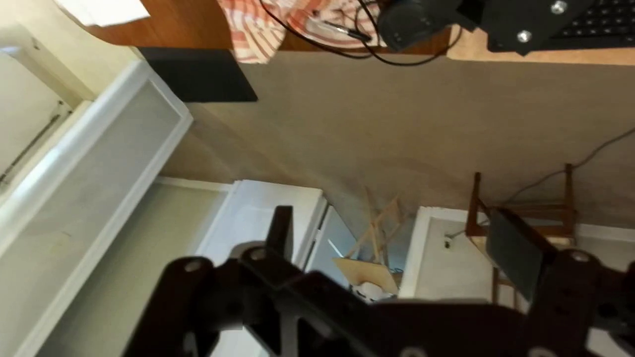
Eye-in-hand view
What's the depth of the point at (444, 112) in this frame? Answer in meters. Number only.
1.89

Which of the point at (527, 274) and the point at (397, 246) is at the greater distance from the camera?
point at (397, 246)

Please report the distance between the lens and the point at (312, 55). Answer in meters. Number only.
1.86

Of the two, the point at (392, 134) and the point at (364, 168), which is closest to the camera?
point at (392, 134)

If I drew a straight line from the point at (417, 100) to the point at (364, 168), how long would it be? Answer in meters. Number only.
0.86

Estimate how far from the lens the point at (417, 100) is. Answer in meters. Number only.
1.88

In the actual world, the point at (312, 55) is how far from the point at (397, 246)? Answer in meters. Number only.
2.04

